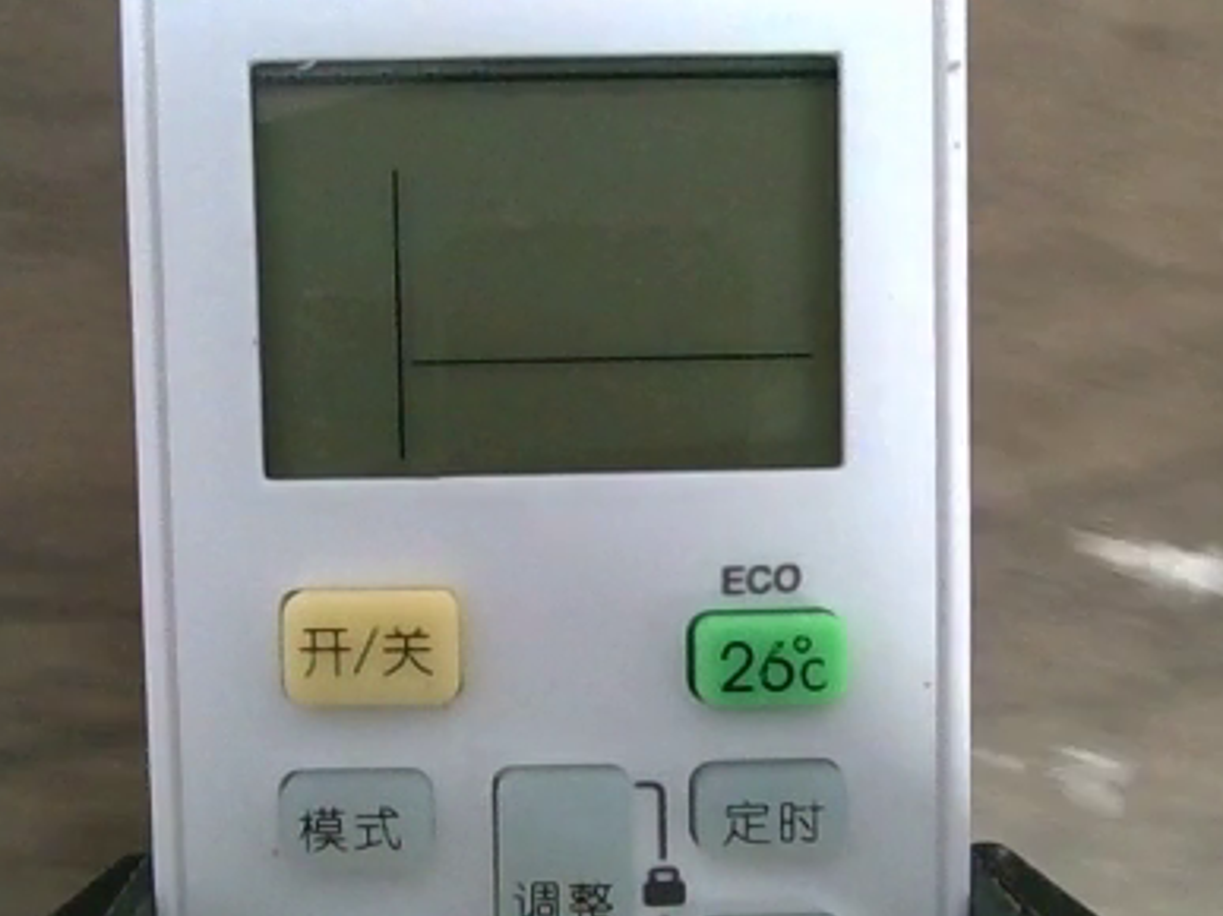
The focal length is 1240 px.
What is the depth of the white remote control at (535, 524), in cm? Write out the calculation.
Actual span ~ 5.3 cm
Edges: (143, 529), (967, 519)
Span in the image = sqrt((967 - 143)**2 + (529 - 519)**2) = 824 px
Depth = focal length * actual span / span in the image = 1240 * 5.3 / 824 = 8.0 cm
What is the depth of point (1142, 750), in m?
0.110
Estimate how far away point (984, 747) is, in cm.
10.7
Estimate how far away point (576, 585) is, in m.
0.079
